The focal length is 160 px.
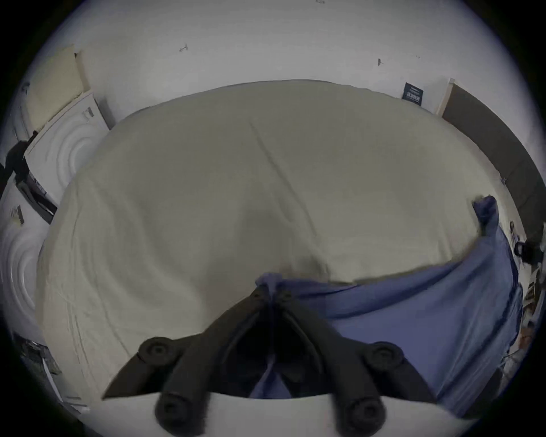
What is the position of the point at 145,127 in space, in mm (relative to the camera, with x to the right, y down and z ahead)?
(-412, -294, 353)

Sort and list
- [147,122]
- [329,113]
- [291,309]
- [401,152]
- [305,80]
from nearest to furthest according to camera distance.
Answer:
1. [291,309]
2. [401,152]
3. [329,113]
4. [147,122]
5. [305,80]

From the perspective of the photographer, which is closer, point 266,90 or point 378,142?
point 378,142

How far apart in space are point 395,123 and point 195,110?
56.4 cm

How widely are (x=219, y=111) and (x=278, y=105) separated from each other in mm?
148

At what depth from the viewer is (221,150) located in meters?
0.24

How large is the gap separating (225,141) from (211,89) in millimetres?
668

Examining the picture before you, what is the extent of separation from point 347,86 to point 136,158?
0.85m

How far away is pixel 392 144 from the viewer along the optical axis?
24.5 centimetres

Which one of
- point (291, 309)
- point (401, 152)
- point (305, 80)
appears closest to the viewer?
point (291, 309)

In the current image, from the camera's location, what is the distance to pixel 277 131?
259 mm

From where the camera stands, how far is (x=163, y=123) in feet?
1.12

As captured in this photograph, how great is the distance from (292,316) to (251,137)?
26.4 centimetres

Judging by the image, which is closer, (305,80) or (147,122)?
(147,122)

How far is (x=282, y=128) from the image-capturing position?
0.866 feet

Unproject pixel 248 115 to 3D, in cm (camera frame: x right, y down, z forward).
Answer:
(-5.3, -22.0, 29.6)

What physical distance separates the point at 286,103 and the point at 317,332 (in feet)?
1.44

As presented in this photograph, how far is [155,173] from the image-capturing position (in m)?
0.23

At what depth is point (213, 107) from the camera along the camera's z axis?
0.36 m

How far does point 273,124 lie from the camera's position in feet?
0.89

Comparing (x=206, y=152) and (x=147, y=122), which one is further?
(x=147, y=122)

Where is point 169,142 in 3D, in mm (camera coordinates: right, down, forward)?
(-218, -161, 269)

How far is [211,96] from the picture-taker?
0.46 meters
